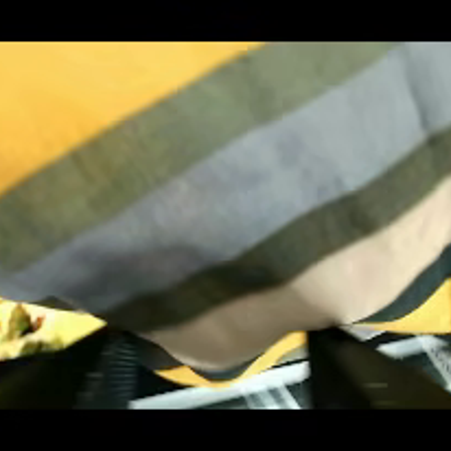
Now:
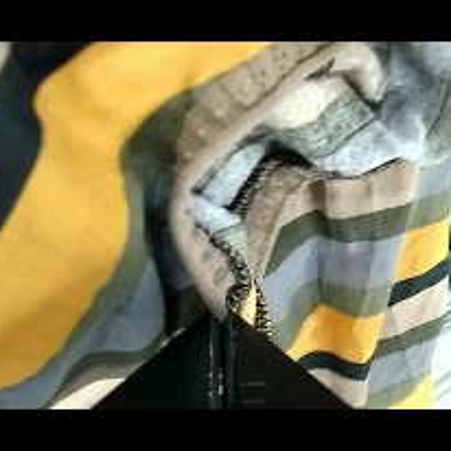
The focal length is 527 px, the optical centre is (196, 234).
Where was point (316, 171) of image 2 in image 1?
out of view
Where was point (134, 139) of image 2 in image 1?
out of view
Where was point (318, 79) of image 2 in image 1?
out of view
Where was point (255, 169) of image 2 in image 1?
out of view
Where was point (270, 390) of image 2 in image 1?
on the gripper
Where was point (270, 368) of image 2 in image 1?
on the gripper
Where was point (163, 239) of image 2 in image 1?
out of view
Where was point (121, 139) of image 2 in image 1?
out of view
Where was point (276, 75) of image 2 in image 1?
out of view
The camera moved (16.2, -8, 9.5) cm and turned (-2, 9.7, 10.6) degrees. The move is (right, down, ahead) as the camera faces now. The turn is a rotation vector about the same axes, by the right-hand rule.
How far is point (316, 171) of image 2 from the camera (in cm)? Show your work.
In image 1: out of view, so can't triangulate
Depth: about 21.3 cm
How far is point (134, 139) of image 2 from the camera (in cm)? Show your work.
In image 1: out of view, so can't triangulate
Depth: about 18.0 cm
